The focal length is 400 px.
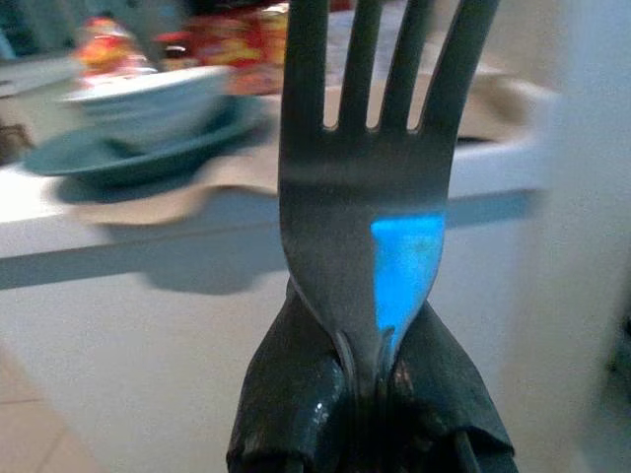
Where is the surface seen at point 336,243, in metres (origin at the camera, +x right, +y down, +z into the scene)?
(0.003, 0.001, 0.072)

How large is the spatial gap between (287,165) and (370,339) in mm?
35

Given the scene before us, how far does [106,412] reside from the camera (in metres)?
0.487

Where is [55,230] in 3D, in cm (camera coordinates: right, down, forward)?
(-20.5, -0.6, 31.0)

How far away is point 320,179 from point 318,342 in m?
0.030

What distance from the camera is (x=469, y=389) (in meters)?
0.059

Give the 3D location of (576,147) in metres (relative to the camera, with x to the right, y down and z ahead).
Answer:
(0.177, -0.062, 0.271)

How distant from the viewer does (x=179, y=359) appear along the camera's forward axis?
42.0cm

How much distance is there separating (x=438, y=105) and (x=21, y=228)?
0.348 m

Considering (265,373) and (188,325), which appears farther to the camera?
(188,325)

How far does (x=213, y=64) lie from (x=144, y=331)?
40.9 cm

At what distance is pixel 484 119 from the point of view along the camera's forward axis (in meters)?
0.325

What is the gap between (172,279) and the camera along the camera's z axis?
14.04 inches

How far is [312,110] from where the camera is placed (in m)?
0.076

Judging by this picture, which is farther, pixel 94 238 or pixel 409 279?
pixel 94 238

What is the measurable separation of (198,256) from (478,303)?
25.3 cm

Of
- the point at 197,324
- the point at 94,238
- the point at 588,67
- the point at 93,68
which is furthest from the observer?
the point at 93,68

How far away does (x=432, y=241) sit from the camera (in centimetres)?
7.5

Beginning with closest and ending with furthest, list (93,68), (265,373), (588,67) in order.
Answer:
(265,373) < (588,67) < (93,68)

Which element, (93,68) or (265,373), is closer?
(265,373)

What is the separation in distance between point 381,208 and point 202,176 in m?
0.243

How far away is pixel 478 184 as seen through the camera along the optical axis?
285mm

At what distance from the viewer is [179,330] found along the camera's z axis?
395mm
